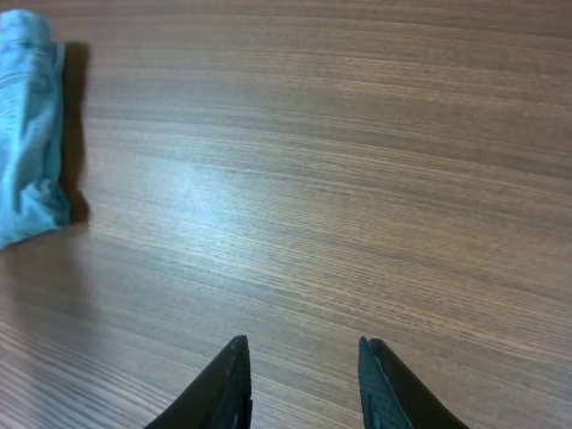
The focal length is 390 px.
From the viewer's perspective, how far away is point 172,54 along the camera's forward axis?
0.462m

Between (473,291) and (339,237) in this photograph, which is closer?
(473,291)

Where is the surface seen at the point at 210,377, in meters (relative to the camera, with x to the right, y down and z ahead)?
(-0.014, 0.029, 0.071)

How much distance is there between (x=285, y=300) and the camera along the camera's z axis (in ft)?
1.171

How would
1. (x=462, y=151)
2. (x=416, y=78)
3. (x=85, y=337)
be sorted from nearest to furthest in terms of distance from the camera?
(x=462, y=151) < (x=416, y=78) < (x=85, y=337)

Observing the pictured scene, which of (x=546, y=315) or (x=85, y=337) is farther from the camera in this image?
(x=85, y=337)

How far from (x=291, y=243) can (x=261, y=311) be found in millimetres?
69

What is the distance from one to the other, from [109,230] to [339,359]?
280 mm

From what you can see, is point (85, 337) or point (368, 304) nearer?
point (368, 304)

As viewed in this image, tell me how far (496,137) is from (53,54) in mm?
518

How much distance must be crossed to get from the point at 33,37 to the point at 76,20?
0.078 m

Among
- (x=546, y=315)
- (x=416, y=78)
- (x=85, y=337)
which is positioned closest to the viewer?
(x=546, y=315)

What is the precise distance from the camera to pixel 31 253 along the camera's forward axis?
0.458 meters

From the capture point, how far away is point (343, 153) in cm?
37.1

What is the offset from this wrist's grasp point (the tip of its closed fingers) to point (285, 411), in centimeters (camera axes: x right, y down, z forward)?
(-0.7, 13.7, 24.1)

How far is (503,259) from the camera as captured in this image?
30.8 centimetres

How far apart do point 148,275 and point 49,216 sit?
0.132 metres

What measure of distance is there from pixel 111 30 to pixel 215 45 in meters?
0.155

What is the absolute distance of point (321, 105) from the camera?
1.278 ft

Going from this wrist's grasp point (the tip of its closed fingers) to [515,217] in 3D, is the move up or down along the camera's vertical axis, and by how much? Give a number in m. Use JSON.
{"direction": "up", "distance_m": 0.032}

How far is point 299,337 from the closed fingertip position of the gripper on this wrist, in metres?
0.262

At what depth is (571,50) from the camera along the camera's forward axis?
32.6cm

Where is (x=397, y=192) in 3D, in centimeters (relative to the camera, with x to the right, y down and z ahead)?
(10.2, -2.0, 34.7)

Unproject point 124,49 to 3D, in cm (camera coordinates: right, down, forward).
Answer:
(-19.7, -20.3, 48.7)

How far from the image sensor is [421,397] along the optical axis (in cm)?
6.2

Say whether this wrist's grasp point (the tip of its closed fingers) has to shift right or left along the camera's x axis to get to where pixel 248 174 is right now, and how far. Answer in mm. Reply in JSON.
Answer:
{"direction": "left", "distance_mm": 44}

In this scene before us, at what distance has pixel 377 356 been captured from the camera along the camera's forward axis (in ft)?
0.260
